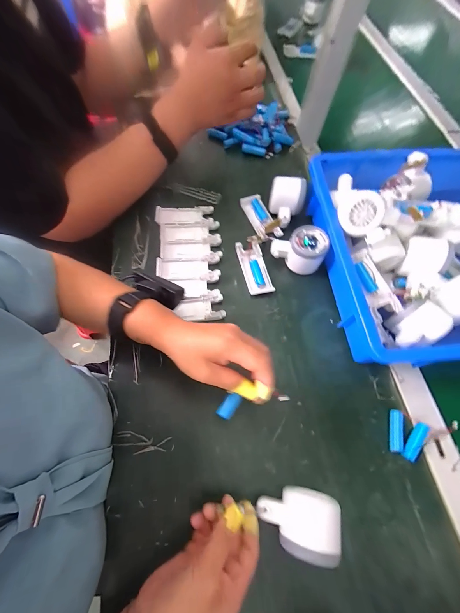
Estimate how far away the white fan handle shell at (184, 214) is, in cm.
46.2
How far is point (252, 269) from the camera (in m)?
0.409
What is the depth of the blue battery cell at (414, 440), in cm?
31.7
